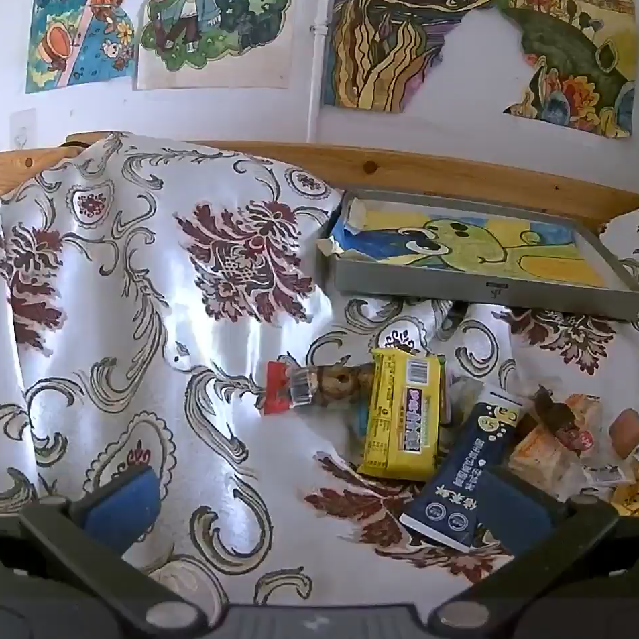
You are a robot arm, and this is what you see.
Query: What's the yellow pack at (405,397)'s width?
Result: About 51 millimetres, judging by the image.
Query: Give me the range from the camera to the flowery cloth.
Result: About 327 millimetres from the camera.
